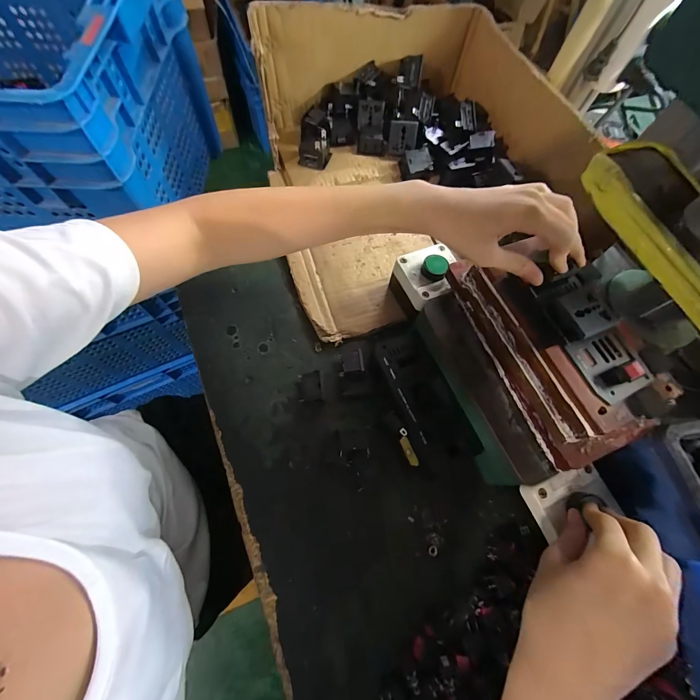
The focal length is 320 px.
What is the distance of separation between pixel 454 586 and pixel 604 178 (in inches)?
13.60

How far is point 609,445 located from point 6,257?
1.435 feet

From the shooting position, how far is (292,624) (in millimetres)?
276

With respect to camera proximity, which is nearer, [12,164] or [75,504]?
[75,504]

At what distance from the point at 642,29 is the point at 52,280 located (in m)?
0.656

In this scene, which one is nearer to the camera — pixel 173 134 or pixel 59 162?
pixel 59 162

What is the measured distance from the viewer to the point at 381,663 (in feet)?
0.872

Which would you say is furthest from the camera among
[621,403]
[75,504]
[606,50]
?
[606,50]

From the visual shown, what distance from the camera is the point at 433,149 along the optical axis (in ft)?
1.556

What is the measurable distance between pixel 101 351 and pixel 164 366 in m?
0.157

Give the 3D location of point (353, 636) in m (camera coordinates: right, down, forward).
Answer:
(0.003, 0.248, 0.276)

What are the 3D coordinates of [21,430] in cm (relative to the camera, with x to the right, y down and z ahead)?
(-18.0, 4.4, 17.4)

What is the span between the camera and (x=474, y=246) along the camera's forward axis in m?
0.272

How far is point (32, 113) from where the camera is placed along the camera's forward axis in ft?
0.938

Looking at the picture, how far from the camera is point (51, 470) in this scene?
0.600ft

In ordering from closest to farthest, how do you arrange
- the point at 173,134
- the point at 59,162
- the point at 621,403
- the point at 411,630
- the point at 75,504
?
the point at 75,504 < the point at 621,403 < the point at 411,630 < the point at 59,162 < the point at 173,134

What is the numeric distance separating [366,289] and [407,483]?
0.764 ft

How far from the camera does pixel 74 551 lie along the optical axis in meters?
0.179

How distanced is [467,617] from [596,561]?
146 mm

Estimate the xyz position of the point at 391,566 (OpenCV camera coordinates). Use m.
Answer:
(0.039, 0.205, 0.302)

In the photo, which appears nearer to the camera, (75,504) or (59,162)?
(75,504)

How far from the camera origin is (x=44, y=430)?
186mm

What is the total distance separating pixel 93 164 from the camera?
0.335 metres
